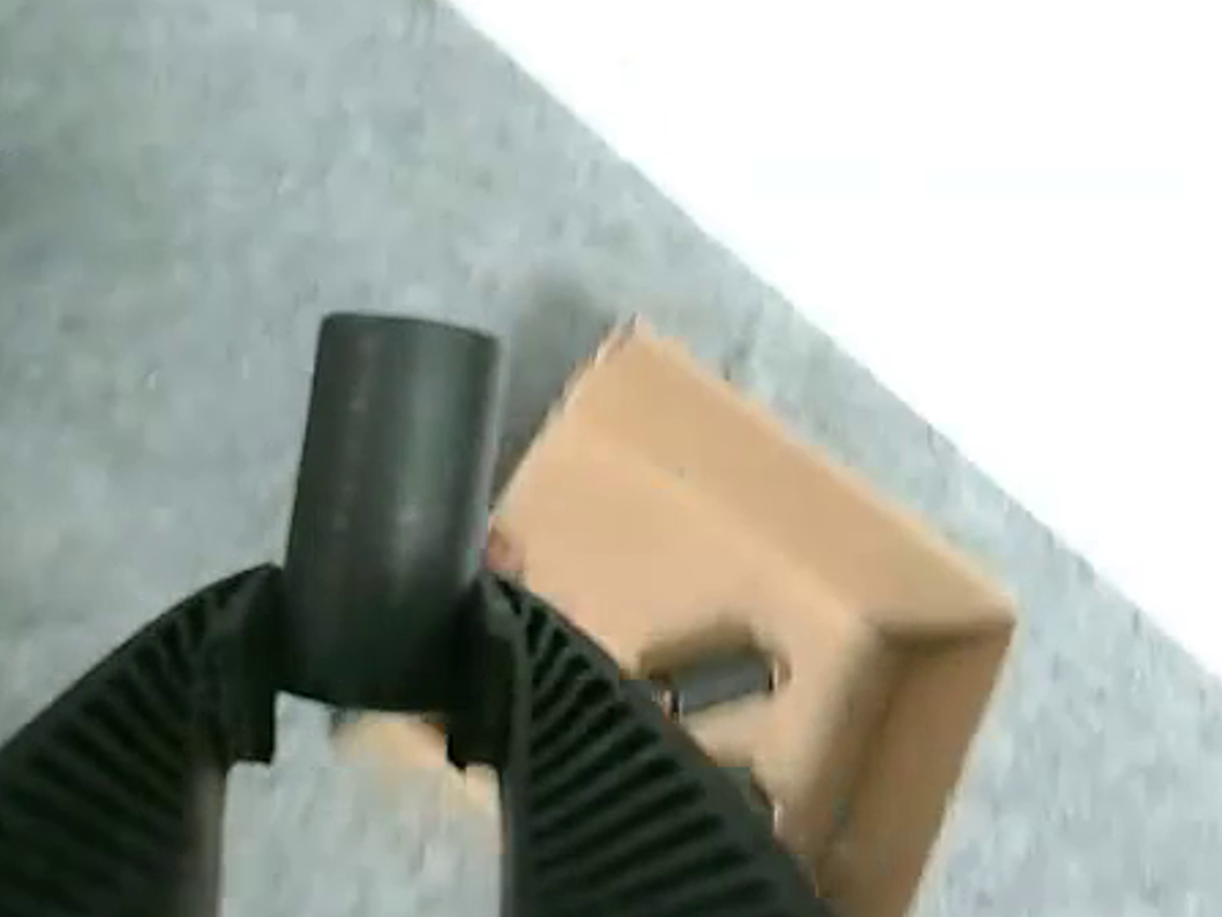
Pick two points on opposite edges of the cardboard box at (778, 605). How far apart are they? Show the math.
True size ≈ 16.9 cm
Opposite edges: (572, 386), (951, 789)
Size in the image = √((951 - 572)² + (789 - 386)²) = 553 px
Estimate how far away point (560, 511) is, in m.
0.410
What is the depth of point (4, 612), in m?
0.343
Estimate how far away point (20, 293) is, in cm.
38.3
